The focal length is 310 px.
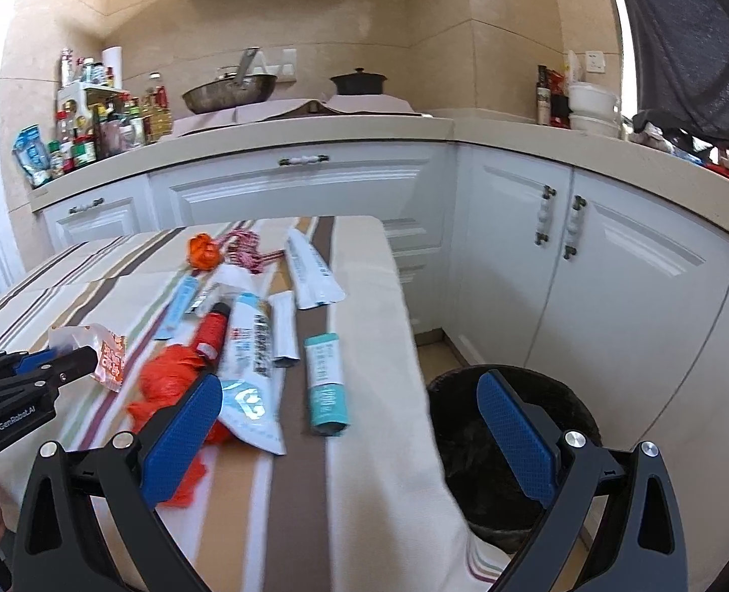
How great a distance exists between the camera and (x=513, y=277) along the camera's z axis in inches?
26.20

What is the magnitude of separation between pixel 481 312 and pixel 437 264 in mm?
212

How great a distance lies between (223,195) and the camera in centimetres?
66.5

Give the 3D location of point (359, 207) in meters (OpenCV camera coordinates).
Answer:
(-0.012, -0.229, 0.782)

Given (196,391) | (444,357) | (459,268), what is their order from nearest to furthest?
(196,391) → (459,268) → (444,357)

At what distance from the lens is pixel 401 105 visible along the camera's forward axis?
80.6 centimetres

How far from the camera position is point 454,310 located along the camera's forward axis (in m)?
0.97

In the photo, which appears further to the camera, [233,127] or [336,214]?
[336,214]

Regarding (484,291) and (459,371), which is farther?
(484,291)

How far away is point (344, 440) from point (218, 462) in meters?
0.07

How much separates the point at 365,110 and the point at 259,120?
27.6 cm

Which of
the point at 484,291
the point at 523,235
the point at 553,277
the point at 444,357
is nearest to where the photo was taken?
the point at 553,277

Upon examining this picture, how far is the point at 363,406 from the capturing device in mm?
177

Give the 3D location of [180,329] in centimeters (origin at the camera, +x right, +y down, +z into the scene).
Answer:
(-16.0, 3.1, 23.6)

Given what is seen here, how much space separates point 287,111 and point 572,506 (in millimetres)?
804

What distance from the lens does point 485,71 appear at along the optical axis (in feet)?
2.37

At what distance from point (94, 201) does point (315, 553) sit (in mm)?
850

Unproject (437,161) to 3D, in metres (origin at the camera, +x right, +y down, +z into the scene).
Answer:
(0.199, -0.362, 0.769)

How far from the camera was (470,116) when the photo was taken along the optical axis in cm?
81.7

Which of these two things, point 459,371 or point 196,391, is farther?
point 459,371

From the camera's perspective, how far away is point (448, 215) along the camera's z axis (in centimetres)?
86.6

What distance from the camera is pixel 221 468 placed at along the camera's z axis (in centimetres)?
13.3

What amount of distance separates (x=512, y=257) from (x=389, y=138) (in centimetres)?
41.3
